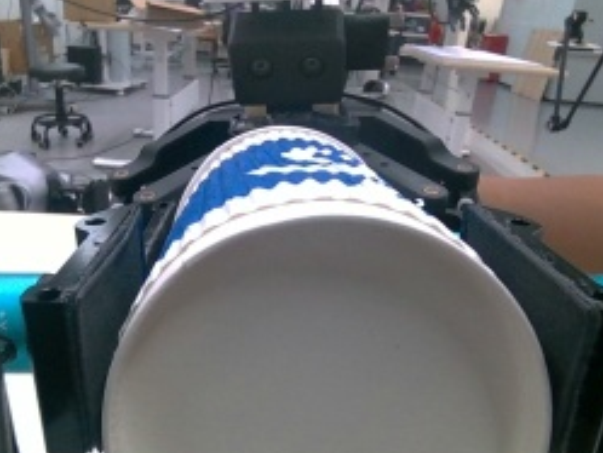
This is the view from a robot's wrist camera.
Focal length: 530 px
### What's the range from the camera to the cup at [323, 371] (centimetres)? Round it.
7 centimetres

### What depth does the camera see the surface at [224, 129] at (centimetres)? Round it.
20 centimetres

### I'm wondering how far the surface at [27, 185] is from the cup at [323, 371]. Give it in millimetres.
2035 millimetres

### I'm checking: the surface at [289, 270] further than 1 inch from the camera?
yes

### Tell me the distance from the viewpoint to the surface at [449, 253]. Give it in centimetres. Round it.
7 centimetres

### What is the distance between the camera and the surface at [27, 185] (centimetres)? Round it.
183 centimetres

